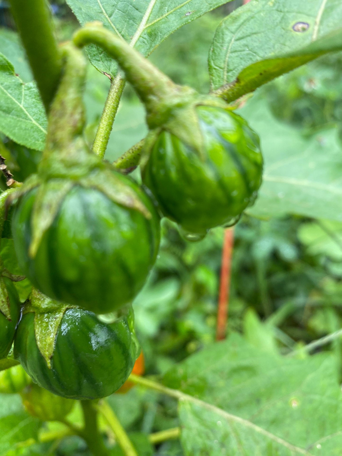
- Length of the straight line joining the point at column 189, row 4 and the green calyx at column 70, row 156, in m? Digits only.
= 0.098
- Length of the straight line joining the point at column 127, row 361 and the point at column 67, row 194, in m? Digits only.
= 0.069
- Identify whichever of the point at column 67, row 194 and the point at column 127, row 361 lies farther from the camera.
= point at column 127, row 361
- please estimate depth for the green calyx at column 70, row 156
(Unit: m) Digits only.
= 0.158
- How far back from the point at column 59, row 173 is the point at column 189, row 4 along the optical axis, in m? Digits only.
= 0.072
